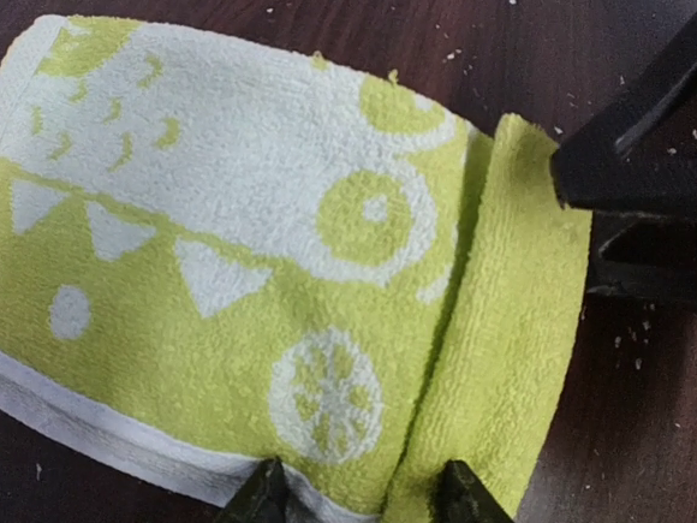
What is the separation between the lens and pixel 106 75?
102 mm

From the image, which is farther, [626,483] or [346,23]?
[346,23]

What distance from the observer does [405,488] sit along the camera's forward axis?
0.085 metres

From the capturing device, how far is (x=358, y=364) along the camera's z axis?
0.090m

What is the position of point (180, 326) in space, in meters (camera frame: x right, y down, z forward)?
(-0.040, 0.015, 0.090)

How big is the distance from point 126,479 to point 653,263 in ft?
0.642

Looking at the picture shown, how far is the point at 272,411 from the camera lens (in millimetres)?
89

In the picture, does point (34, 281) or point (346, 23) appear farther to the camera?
point (346, 23)

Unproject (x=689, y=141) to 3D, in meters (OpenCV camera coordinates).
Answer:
(0.175, -0.064, 0.152)

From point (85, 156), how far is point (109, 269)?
36mm

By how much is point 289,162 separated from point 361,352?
51mm

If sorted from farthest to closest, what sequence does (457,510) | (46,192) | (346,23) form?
1. (346,23)
2. (46,192)
3. (457,510)

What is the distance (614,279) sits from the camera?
11.0 cm

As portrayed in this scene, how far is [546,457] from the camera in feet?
0.347

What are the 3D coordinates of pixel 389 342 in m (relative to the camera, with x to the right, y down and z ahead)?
(0.010, 0.019, 0.092)

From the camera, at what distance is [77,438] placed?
88mm

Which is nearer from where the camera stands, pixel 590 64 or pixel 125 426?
pixel 125 426

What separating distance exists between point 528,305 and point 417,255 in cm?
3.3

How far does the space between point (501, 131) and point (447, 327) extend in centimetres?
5.6

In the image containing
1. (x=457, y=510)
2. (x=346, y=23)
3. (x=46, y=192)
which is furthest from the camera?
(x=346, y=23)

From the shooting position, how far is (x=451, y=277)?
0.099 m

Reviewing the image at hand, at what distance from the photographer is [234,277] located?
0.312 ft

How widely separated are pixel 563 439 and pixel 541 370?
0.111 feet
